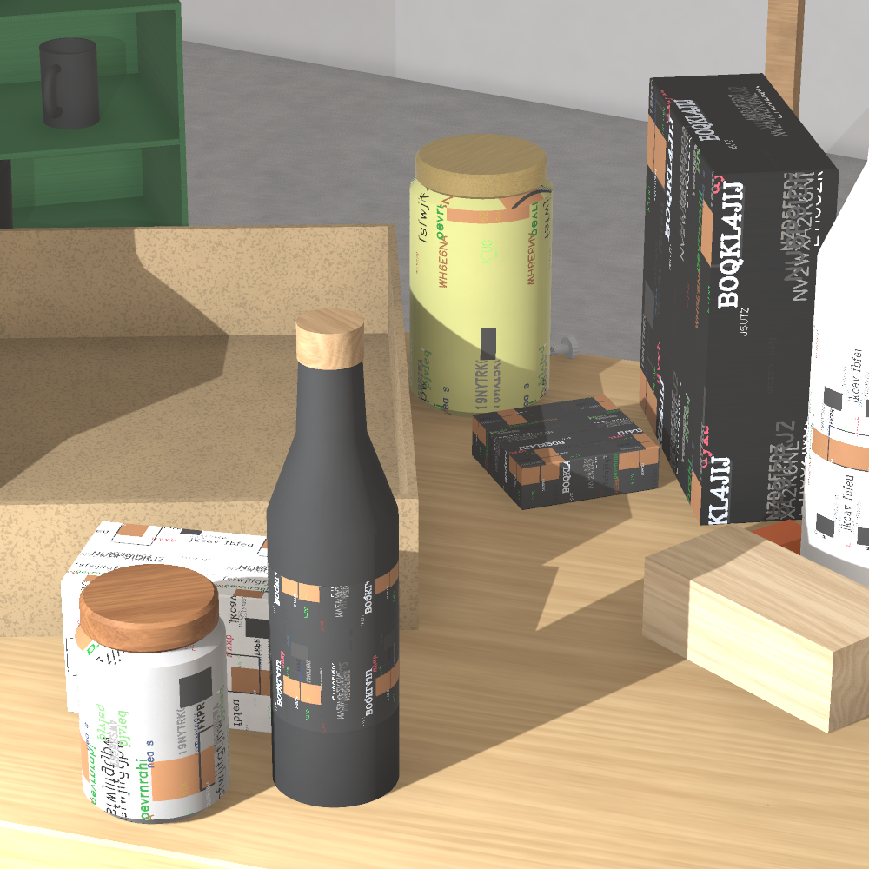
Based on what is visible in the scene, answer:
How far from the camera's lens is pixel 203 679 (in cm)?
136.2

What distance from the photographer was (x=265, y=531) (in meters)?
1.534

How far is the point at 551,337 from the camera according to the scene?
4.357 m

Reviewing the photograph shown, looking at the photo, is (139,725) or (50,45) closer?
(139,725)

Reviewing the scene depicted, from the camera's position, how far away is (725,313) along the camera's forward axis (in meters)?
1.621

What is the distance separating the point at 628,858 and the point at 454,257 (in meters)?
0.501

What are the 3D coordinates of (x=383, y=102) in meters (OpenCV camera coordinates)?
(-0.090, -0.586, 5.344)

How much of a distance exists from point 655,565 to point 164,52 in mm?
2210

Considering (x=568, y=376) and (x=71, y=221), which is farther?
(x=71, y=221)

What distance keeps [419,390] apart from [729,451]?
0.236m

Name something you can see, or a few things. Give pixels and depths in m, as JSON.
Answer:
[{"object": "block", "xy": [764, 622], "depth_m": 1.479}, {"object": "bolt", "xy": [566, 348], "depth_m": 1.883}]

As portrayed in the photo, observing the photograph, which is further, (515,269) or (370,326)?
(370,326)

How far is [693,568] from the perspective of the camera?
1526 millimetres

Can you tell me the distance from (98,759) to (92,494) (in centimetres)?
34.5

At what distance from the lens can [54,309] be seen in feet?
6.244

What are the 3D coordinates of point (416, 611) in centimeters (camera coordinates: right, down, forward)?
(-0.9, 9.1, 155.6)

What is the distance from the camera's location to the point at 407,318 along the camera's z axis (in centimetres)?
442.3

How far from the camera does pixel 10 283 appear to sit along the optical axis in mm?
1895
